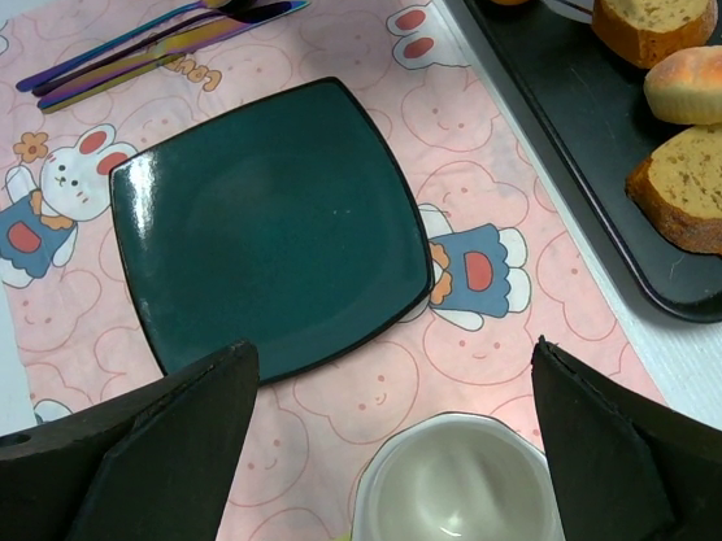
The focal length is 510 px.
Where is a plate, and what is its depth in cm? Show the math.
Position in the image: (269, 230)
Opposite edges: (133, 297), (406, 183)
Span in pixels = sqrt((406 - 133)**2 + (297 - 183)**2) = 296 px
True span ~ 18.8 cm
Distance = focal length * true span / span in pixels = 510 * 18.8 / 296 = 32.4 cm
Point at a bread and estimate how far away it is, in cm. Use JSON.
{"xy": [717, 184], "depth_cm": 30.4}
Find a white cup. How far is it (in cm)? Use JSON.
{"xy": [457, 519], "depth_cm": 27.4}
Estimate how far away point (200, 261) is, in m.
0.325
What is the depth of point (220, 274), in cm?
32.3
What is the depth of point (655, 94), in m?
0.311
